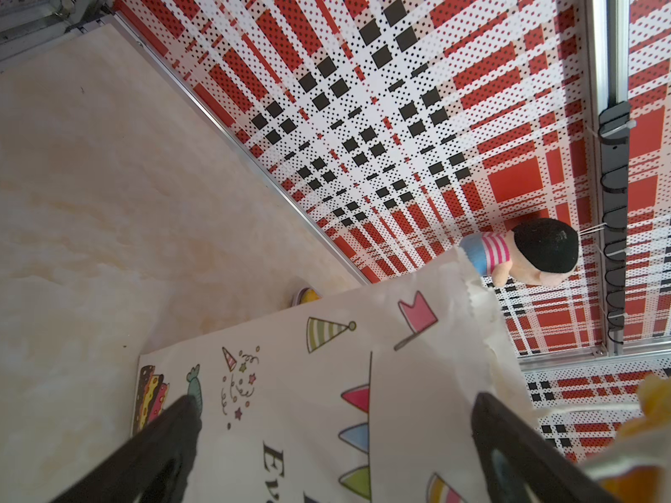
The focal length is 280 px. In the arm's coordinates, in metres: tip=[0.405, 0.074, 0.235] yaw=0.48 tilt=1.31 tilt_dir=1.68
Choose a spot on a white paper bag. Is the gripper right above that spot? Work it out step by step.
White paper bag: pixel (334, 390)
Going straight down, the gripper lands at: (81, 447)
Gap right in the picture ≈ 0.026 m
Gap up in the picture ≈ 0.013 m
Picture right, in the arm's axes = (cos(yaw), sin(yaw)) = (cos(0.48), sin(0.48)) = (0.887, 0.462)
Picture up, in the arm's axes = (-sin(yaw), cos(yaw)) = (-0.462, 0.887)
Move = gap right * picture right + gap up * picture up = 0.026 * (0.887, 0.462) + 0.013 * (-0.462, 0.887) = (0.017, 0.024) m
New position = tip + move = (0.405, 0.074) + (0.017, 0.024) = (0.422, 0.098) m
Distance to move = sqrt(0.017^2 + 0.024^2) = 0.029 m
Lined up (within 0.02 m)? 0.029 >= 0.02, so no
